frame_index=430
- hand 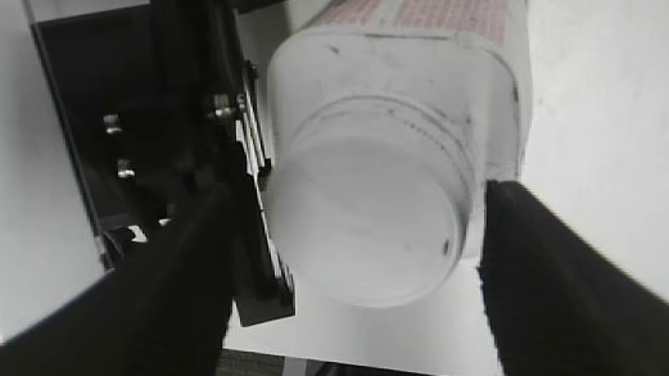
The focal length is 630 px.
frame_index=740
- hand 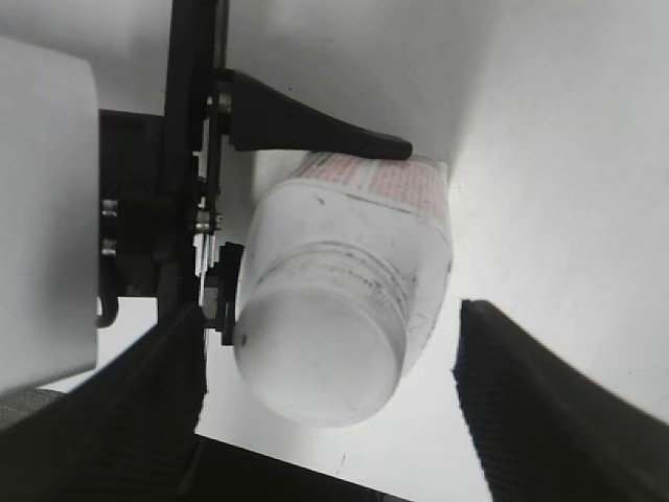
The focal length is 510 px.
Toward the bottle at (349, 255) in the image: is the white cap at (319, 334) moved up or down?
up
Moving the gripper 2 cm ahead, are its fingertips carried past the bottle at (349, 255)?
yes
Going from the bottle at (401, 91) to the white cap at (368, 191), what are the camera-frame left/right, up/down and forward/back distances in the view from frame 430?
0.6 cm left, then 1.7 cm down, then 1.5 cm back
